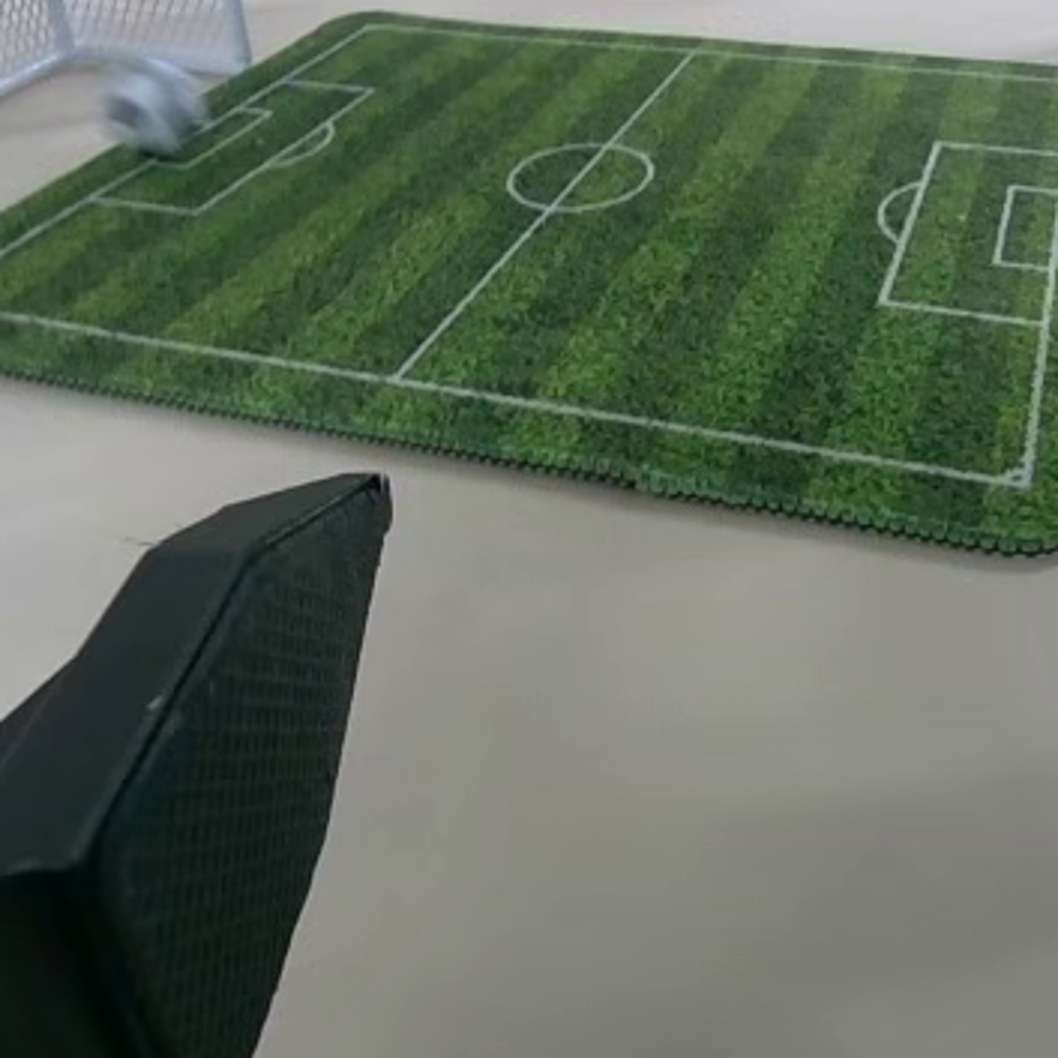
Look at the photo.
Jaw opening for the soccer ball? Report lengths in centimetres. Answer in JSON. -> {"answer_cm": 2.3}
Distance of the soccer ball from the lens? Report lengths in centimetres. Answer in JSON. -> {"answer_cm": 27.8}
